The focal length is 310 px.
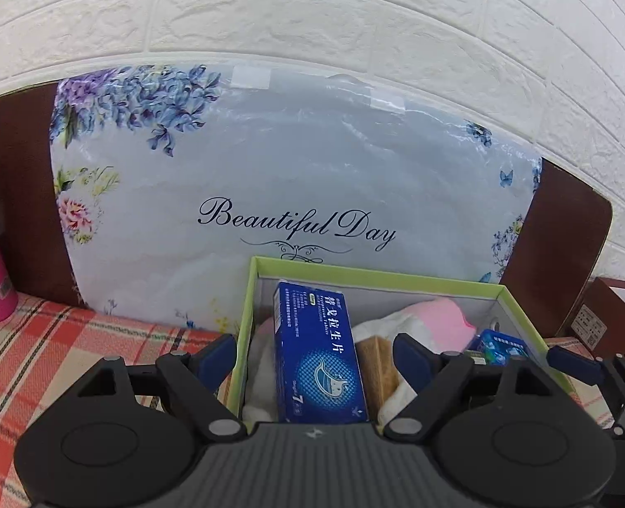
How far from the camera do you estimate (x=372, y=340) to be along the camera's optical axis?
213mm

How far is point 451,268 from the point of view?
29.5 centimetres

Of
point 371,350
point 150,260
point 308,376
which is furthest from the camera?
point 150,260

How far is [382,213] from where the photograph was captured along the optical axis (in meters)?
0.26

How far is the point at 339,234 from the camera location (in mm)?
265

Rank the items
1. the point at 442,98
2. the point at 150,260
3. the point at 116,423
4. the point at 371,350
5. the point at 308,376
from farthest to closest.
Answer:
1. the point at 150,260
2. the point at 442,98
3. the point at 371,350
4. the point at 308,376
5. the point at 116,423

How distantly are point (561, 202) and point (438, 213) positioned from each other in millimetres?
177

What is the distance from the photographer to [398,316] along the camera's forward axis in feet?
0.87

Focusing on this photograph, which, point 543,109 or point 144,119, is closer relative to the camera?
point 144,119

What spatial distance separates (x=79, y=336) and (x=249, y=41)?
0.33m

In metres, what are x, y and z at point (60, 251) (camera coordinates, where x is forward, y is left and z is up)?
(0.248, 0.271, 0.005)

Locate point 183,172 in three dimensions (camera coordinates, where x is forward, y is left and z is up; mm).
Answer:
(227, 104, 66)

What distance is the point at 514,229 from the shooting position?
281mm

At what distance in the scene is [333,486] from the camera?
0.139ft

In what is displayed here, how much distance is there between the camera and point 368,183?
0.25 metres

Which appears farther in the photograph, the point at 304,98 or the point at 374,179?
the point at 374,179

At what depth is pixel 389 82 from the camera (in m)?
0.23

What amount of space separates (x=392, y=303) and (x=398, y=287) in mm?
20

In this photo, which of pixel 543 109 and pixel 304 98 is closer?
pixel 304 98

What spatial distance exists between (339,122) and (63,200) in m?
0.26

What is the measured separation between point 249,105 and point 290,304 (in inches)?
5.97

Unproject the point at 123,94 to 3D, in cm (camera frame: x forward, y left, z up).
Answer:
(19.0, 15.2, 13.0)

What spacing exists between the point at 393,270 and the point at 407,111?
0.484 feet
